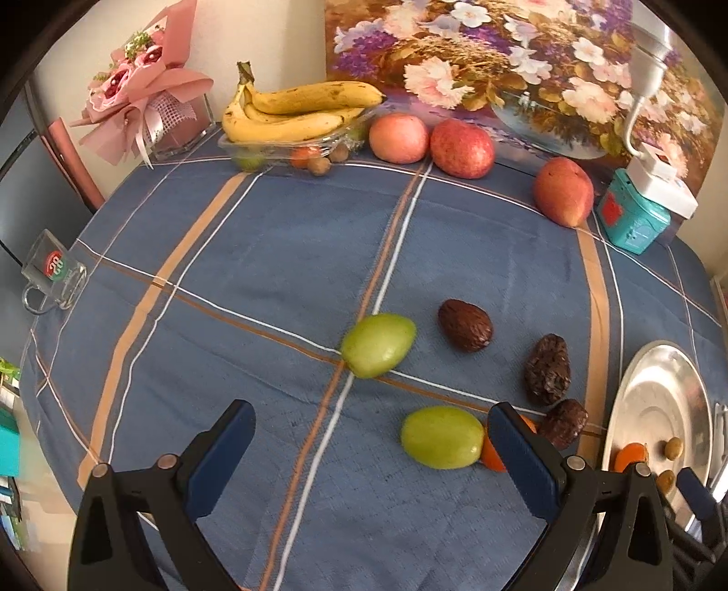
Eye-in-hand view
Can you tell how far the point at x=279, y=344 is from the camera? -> 20 cm
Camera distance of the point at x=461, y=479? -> 15 cm
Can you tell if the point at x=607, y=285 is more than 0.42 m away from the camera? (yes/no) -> no
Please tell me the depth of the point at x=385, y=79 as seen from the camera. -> 26 cm
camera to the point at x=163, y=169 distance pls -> 36 cm
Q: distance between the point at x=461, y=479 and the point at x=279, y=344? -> 16 cm
